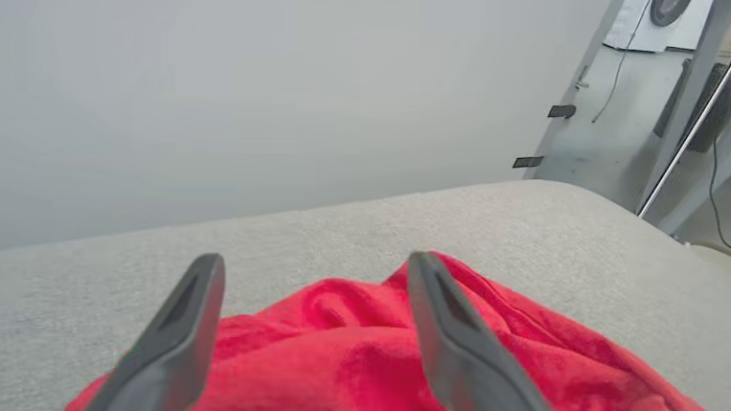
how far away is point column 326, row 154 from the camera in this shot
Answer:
approx. 63.7 cm
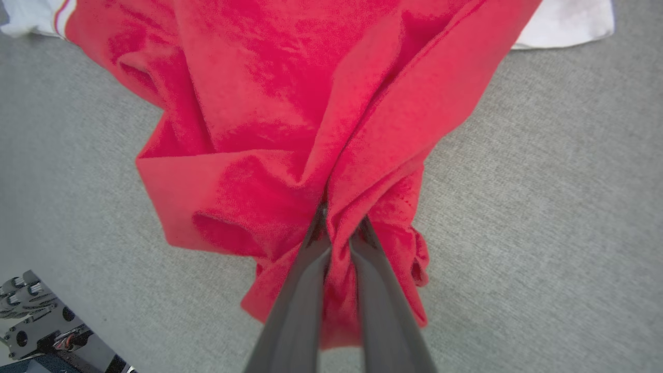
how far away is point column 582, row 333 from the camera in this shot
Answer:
approx. 11.5 cm
